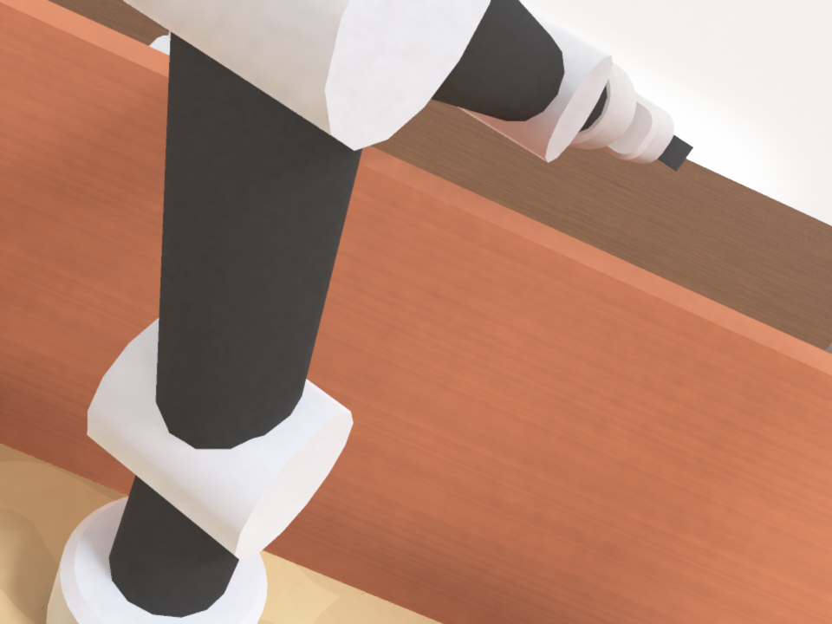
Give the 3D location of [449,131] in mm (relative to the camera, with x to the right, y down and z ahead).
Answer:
(125, -679, 3360)

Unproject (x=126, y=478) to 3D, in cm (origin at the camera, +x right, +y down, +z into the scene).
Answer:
(-14.0, 8.1, 43.3)

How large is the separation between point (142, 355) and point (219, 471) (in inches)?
1.69

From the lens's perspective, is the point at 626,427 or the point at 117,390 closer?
the point at 117,390

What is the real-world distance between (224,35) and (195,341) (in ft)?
0.307

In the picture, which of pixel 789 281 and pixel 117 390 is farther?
pixel 789 281

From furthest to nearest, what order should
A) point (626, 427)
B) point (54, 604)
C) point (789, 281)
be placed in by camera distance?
point (789, 281)
point (626, 427)
point (54, 604)

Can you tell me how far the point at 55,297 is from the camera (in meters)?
0.385

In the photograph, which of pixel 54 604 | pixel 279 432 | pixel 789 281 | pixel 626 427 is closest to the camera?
pixel 279 432

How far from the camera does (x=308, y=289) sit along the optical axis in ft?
0.717

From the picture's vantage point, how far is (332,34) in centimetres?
13.8

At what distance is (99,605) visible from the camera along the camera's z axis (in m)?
0.300

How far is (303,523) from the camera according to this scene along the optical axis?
43.0 cm

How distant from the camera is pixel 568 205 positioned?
127.16 inches

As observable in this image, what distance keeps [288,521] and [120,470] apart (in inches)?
6.51

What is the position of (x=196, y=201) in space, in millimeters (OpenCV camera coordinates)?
(-47, -24, 193)

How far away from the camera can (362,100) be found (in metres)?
0.159

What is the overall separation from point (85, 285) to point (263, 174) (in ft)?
0.741

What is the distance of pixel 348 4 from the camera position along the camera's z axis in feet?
0.445

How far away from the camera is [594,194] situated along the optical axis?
11.276ft

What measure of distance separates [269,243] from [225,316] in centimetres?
2.8

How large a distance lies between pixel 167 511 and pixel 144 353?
0.171 feet
